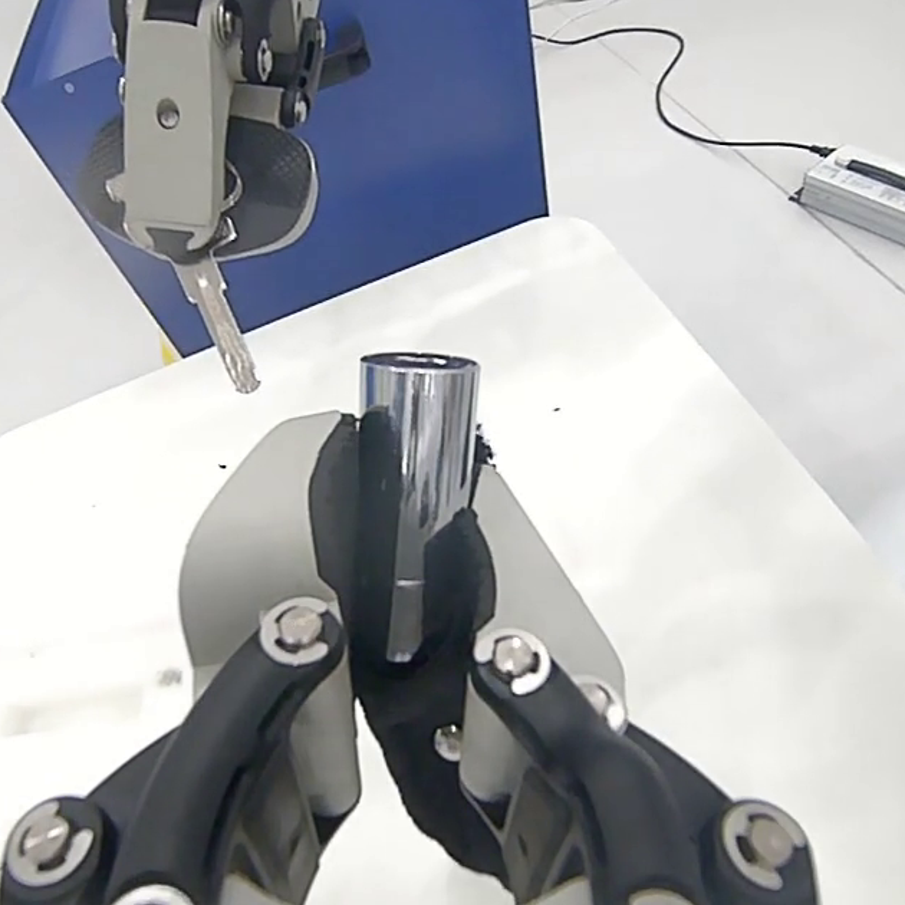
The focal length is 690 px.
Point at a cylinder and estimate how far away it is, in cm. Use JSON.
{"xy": [414, 397], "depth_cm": 11.4}
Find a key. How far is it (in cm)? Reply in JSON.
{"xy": [203, 282], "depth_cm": 17.3}
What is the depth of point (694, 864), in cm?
6.6
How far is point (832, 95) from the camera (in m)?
1.596
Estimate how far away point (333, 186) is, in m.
0.600
